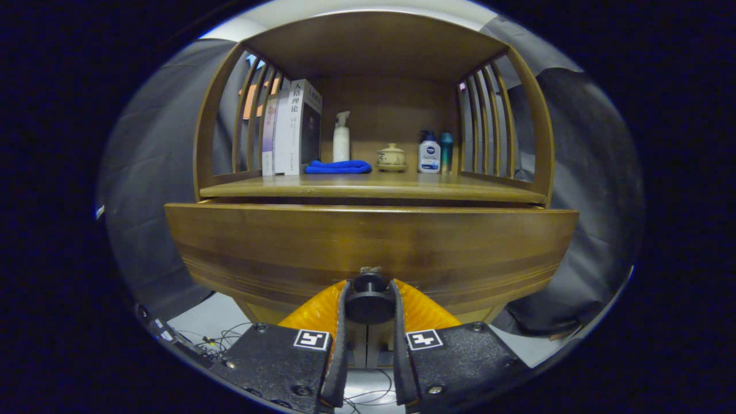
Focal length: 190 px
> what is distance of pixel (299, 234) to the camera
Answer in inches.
Maybe 6 in.
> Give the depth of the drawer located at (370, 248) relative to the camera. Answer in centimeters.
15 cm, roughly.
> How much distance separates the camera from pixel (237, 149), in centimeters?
It's about 29 cm away.
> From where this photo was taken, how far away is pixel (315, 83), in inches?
Maybe 18 in.
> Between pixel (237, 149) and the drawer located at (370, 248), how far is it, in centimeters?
That's roughly 36 cm.
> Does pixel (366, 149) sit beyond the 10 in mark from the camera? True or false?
True.
